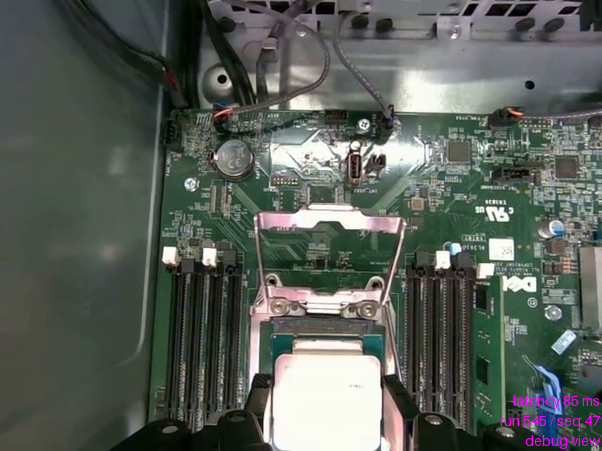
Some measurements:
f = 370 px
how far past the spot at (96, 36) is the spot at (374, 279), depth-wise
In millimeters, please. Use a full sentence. Depth-wise, the spot at (374, 279) exceeds the spot at (96, 36) by 57 millimetres.
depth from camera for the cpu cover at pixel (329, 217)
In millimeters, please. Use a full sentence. The depth of the cpu cover at pixel (329, 217) is 146 millimetres.
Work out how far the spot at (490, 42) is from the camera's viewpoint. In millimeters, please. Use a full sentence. From the viewpoint of this photo, the spot at (490, 42) is 222 millimetres away.
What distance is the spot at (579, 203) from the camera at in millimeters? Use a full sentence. The depth at the spot at (579, 203) is 198 millimetres.
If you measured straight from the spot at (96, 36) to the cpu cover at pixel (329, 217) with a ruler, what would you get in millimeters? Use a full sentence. As the crow flies, the spot at (96, 36) to the cpu cover at pixel (329, 217) is 112 millimetres.
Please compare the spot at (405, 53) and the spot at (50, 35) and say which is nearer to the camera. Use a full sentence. Looking at the spot at (405, 53) and the spot at (50, 35), what sits nearer the lens is the spot at (50, 35).
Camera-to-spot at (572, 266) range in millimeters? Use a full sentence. From where the picture was taken, the spot at (572, 266) is about 195 millimetres away.
